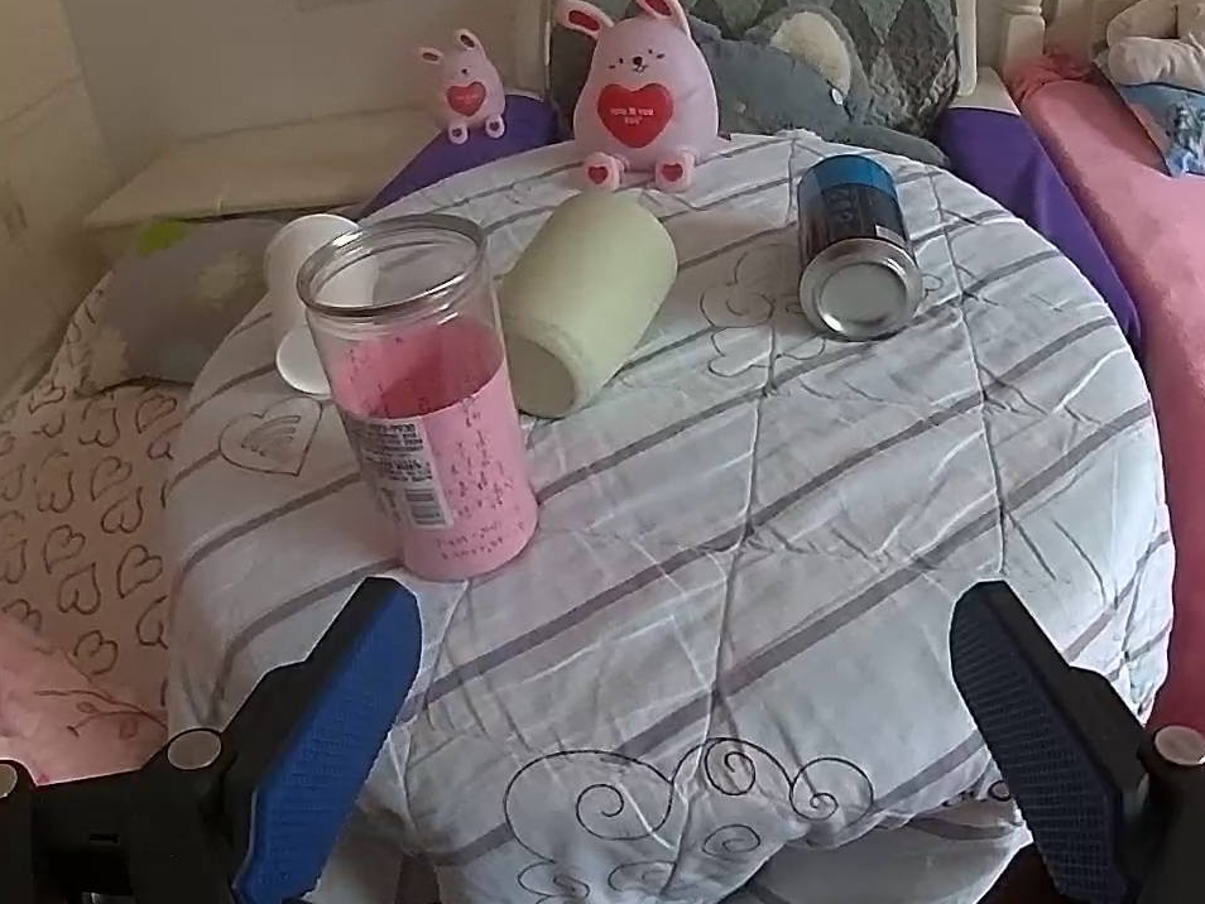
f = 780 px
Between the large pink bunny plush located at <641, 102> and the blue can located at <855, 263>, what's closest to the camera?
the blue can

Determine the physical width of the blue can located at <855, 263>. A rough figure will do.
~57 millimetres

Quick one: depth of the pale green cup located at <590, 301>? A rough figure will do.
~365 millimetres

